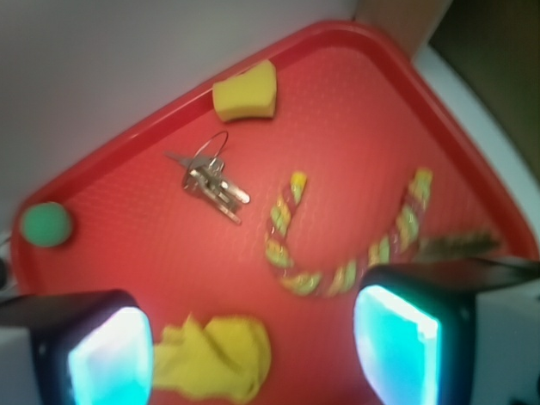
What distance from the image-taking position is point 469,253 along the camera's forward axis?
21.1 cm

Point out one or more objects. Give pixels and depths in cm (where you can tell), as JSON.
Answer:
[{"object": "yellow cloth", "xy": [215, 357], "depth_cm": 17.9}, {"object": "sponge", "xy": [246, 92], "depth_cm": 23.3}, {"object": "striped rope", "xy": [344, 277]}]

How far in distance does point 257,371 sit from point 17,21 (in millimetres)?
268

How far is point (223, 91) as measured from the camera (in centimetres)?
23.5

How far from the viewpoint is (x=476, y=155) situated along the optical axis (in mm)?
222

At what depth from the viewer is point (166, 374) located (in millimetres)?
186

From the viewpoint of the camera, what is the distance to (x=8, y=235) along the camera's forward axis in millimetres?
263

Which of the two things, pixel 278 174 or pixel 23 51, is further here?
pixel 278 174

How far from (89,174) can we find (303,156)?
0.655 ft

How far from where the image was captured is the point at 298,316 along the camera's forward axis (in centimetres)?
22.3

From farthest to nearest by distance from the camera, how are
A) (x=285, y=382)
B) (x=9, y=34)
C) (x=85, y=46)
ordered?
(x=285, y=382) → (x=85, y=46) → (x=9, y=34)

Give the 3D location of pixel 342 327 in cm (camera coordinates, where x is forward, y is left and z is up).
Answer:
(21.8, -5.7, -9.7)

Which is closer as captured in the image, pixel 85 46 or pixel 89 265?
pixel 85 46

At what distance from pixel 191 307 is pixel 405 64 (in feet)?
0.904

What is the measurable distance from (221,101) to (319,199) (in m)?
0.115

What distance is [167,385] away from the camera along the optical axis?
188mm

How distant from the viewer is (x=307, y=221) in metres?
0.236

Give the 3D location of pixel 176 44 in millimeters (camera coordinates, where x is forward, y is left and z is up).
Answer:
(214, 72, 124)
